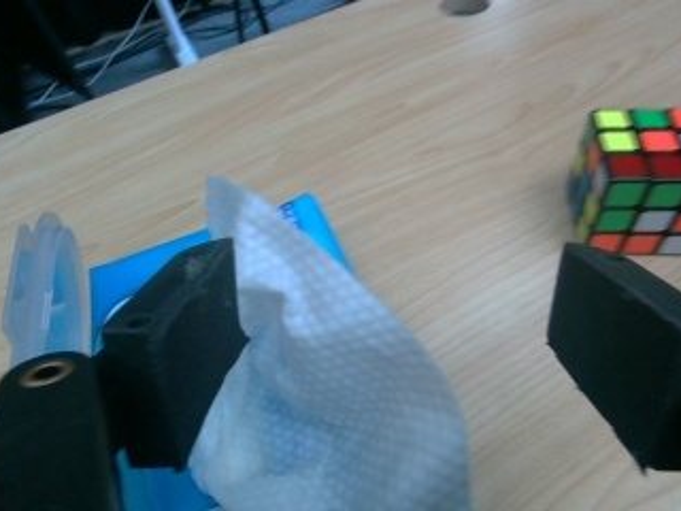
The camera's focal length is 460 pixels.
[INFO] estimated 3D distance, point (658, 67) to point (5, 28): 176 cm
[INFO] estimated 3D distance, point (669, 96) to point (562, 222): 16 cm
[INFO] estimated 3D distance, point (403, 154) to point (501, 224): 9 cm
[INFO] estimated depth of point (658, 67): 35 cm
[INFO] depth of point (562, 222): 27 cm
